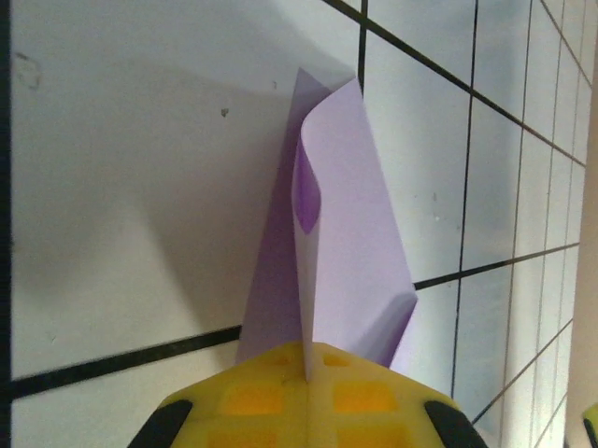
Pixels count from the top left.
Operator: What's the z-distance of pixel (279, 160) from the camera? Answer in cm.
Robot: The depth is 10.5 cm.
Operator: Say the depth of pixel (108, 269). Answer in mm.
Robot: 75 mm or so.
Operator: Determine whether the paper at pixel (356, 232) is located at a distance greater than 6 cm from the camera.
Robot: yes
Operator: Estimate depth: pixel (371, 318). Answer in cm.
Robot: The depth is 14.2 cm.
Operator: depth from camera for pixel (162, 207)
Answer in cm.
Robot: Around 8.2 cm.
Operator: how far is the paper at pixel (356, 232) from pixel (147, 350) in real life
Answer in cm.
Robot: roughly 7.8 cm
